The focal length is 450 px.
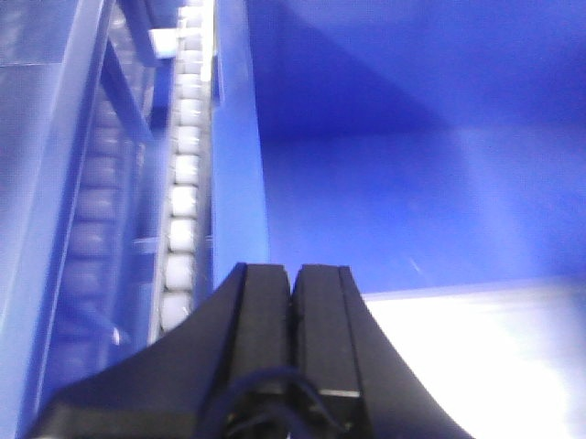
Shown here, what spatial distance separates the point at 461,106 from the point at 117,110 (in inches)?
12.83

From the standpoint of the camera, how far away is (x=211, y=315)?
94 millimetres

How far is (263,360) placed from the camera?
0.088 metres

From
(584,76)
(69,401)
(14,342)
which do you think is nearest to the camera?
(69,401)

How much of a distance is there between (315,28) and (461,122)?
0.618 ft

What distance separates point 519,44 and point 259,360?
36.4cm

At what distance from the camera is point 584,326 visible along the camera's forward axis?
348mm

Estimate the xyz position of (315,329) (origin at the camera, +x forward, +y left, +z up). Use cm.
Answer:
(9.3, -0.7, -2.7)

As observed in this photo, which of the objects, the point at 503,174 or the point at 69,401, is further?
the point at 503,174

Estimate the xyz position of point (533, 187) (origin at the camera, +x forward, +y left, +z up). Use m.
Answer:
(0.420, -0.231, 0.011)

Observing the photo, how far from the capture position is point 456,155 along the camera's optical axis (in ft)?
1.404

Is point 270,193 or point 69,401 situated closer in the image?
point 69,401

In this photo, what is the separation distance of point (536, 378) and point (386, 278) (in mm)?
125

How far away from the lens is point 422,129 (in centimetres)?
43.0

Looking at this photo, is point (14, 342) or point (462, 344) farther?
point (462, 344)

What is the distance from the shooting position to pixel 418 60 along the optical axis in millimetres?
359

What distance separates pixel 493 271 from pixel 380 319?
10.1 centimetres

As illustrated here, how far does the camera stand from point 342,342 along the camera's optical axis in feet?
0.292

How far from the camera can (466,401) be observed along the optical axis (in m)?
0.323

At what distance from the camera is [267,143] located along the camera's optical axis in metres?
0.430

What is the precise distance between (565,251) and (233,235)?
335mm

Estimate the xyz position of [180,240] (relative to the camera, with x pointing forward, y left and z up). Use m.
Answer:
(0.408, 0.092, -0.038)

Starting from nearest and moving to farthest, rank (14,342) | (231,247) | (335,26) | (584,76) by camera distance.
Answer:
(231,247)
(14,342)
(335,26)
(584,76)
